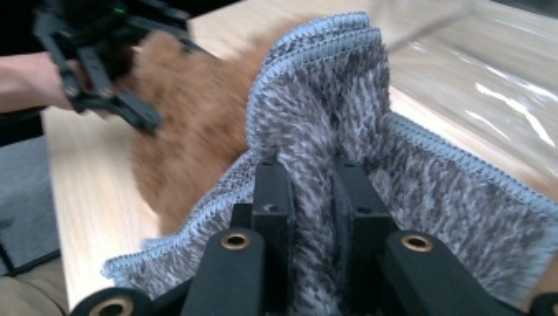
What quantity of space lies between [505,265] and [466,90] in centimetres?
31.7

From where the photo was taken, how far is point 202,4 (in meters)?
0.894

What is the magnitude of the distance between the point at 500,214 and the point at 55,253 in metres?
0.556

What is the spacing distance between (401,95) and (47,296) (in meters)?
0.422

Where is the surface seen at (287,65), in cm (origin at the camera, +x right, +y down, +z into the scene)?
(0.2, -2.7, 10.5)

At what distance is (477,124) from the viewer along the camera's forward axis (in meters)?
0.334

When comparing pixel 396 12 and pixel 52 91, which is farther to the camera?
pixel 396 12

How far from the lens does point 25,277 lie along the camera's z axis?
1.271 feet

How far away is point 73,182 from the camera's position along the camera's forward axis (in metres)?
0.348

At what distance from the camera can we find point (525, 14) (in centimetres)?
46.9

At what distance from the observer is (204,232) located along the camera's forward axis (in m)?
0.103

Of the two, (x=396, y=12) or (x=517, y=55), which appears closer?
(x=517, y=55)

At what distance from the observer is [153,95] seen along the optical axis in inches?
9.25

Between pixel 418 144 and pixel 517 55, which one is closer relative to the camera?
pixel 418 144

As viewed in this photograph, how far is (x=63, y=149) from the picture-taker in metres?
0.387

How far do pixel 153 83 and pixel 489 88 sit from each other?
12.83 inches

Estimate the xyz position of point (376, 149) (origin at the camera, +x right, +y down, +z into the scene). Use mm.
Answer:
(30, -3, 112)
